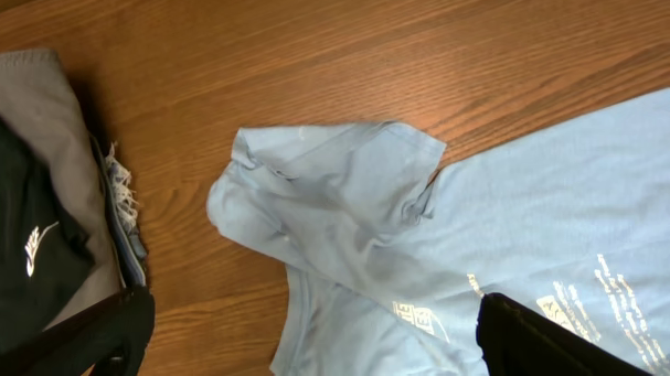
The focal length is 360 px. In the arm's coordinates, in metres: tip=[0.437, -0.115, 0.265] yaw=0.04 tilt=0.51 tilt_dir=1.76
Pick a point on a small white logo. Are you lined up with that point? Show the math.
Small white logo: pixel (32, 248)
Spot straight below the gripper: (338, 224)
Gap right in the picture ≈ -0.240 m
Gap up in the picture ≈ -0.015 m
Picture right, in the arm's axes = (cos(yaw), sin(yaw)) = (cos(0.04), sin(0.04)) = (0.999, 0.040)
Picture up, in the arm's axes = (-sin(yaw), cos(yaw)) = (-0.040, 0.999)
Move = gap right × picture right + gap up × picture up = -0.240 × (0.999, 0.040) + (-0.015) × (-0.040, 0.999) = (-0.239, -0.025) m
Goal = tip + move = (0.437, -0.115) + (-0.239, -0.025) = (0.198, -0.140) m
Length of the move = √((-0.239)² + (-0.025)²) = 0.240 m
Lined up (within 0.02 m)? 0.240 ≥ 0.02, so no
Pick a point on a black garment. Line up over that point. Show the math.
Black garment: pixel (9, 254)
Spot straight below the gripper: (338, 224)
Gap right in the picture ≈ -0.262 m
Gap up in the picture ≈ -0.021 m
Picture right, in the arm's axes = (cos(yaw), sin(yaw)) = (cos(0.04), sin(0.04)) = (0.999, 0.040)
Picture up, in the arm's axes = (-sin(yaw), cos(yaw)) = (-0.040, 0.999)
Move = gap right × picture right + gap up × picture up = -0.262 × (0.999, 0.040) + (-0.021) × (-0.040, 0.999) = (-0.261, -0.031) m
Goal = tip + move = (0.437, -0.115) + (-0.261, -0.031) = (0.176, -0.146) m
Length of the move = √((-0.261)² + (-0.031)²) = 0.263 m
Lined up before moving (within 0.02 m)? 0.263 ≥ 0.02, so no
